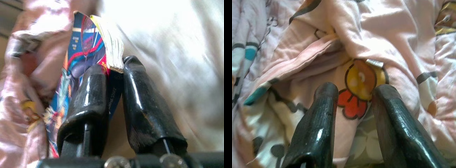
Point (x=32, y=88) — depth?
Options: 0.156 metres | 0.282 metres | 0.086 metres | 0.511 metres
0.282 metres
Point (x=15, y=91) — depth?
Options: 0.268 metres | 0.065 metres | 0.543 metres | 0.132 metres
0.268 metres
Point (x=142, y=37) — depth?
Options: 0.073 metres | 0.160 metres | 0.756 metres | 0.347 metres
0.160 metres
Point (x=186, y=25) — depth?
Options: 0.124 metres | 0.207 metres
0.124 metres
Point (x=13, y=111) — depth?
Options: 0.508 metres | 0.279 metres
0.279 metres
